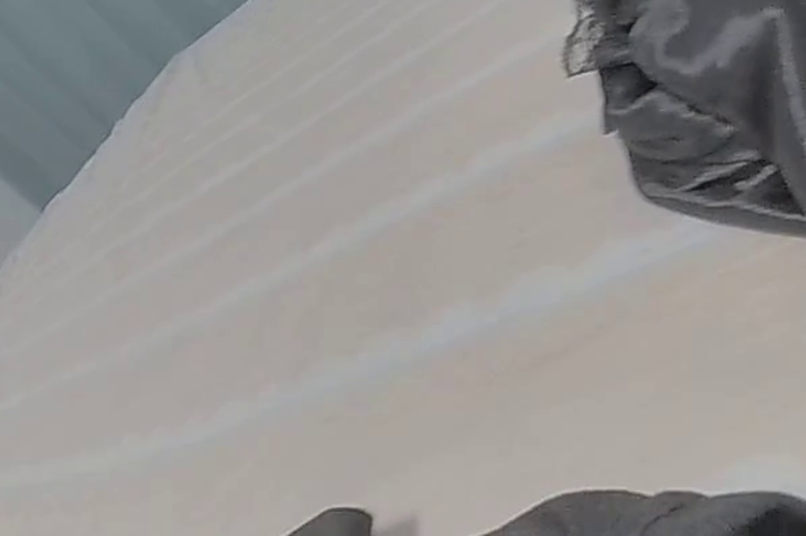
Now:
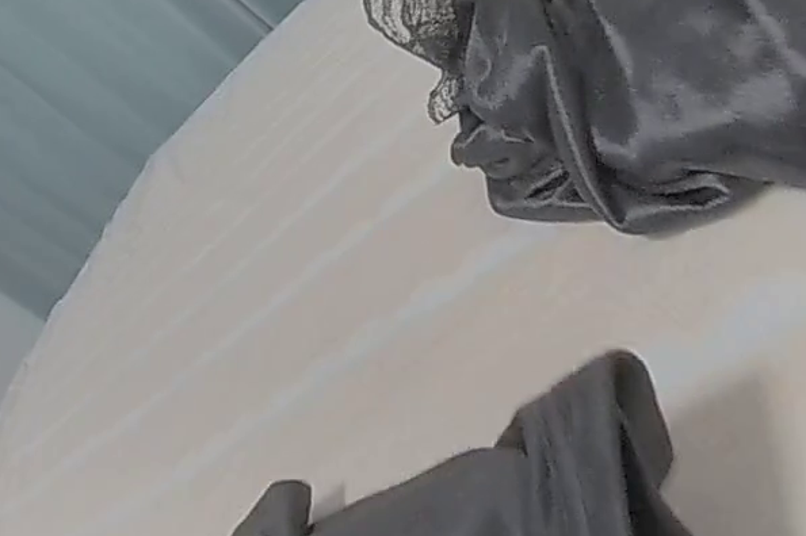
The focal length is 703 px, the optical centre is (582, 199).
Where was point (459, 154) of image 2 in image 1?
[616, 121]
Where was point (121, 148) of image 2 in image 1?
[143, 46]
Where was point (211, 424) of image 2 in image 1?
[230, 383]
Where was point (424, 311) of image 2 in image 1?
[538, 306]
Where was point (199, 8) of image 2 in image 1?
out of view
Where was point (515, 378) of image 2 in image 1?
[677, 425]
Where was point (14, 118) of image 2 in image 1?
[38, 0]
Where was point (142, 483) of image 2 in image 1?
[137, 433]
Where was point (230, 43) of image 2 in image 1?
out of view
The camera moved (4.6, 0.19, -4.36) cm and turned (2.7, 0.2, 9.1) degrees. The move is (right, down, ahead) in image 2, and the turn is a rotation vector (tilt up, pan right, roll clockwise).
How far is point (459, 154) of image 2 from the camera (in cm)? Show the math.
Same point in image 1: (616, 121)
Lens distortion: small
With the camera's turn undone = (616, 121) rotated by (-2.7, -0.2, -9.1) degrees = (603, 150)
Shift in x = 603 - 459 = 144 px
Pixels from centre = 603 - 582 = 21 px
Depth = (focal length * move right - pixels from centre * move ahead) / shift = (703 * 4.6 - 21 * (-4.36)) / 144 = (3233.8 - (-91.56)) / 144 = 3325.36 / 144 = 23.1 cm
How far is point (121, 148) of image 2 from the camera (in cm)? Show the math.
Same point in image 1: (143, 46)
Lens distortion: too large to triangulate
Estimated depth ~ 174.7 cm
